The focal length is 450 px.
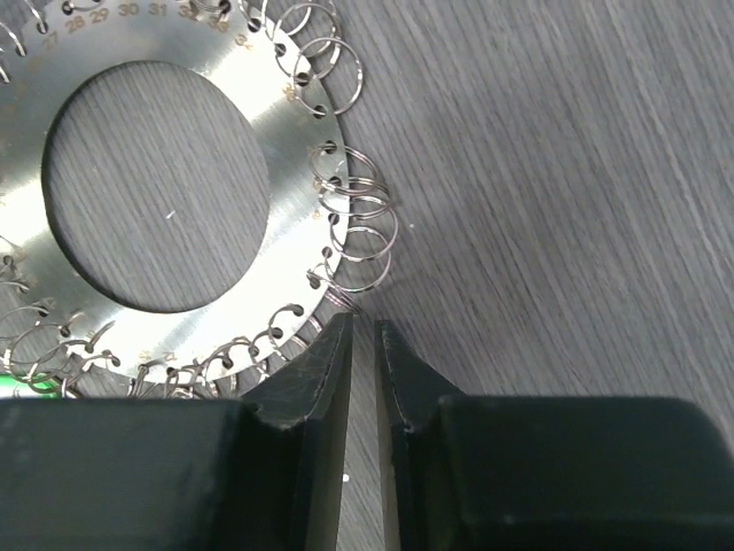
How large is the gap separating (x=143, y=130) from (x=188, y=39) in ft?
0.112

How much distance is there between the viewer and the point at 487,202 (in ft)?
0.473

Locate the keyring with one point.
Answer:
(172, 189)

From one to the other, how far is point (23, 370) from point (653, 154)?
240 mm

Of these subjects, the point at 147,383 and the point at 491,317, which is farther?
the point at 147,383

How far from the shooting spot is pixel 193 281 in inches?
6.36

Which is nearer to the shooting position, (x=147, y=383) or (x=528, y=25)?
(x=528, y=25)

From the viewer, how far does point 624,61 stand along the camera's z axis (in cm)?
13.3

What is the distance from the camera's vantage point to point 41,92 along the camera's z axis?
0.515 feet

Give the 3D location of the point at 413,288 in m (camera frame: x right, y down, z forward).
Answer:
(0.015, 0.005, 0.151)

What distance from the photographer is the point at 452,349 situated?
0.501 feet

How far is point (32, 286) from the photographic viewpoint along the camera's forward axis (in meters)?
0.169

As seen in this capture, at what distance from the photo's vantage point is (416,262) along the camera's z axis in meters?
0.150

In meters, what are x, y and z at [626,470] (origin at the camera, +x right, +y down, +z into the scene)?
(0.018, 0.014, 0.031)

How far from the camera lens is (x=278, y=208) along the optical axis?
0.501 ft

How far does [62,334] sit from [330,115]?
0.132m

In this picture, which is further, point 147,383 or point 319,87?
point 147,383

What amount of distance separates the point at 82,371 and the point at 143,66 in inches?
4.57
